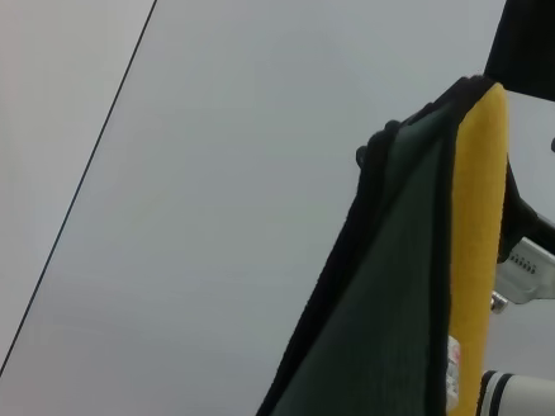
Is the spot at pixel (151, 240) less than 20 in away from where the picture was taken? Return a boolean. false
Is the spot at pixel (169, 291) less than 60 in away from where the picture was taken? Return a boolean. true
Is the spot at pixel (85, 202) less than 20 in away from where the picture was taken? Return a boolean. false
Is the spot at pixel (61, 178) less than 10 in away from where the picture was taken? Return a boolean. false
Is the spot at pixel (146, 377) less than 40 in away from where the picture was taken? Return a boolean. true
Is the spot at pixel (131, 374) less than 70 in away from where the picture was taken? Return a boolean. true
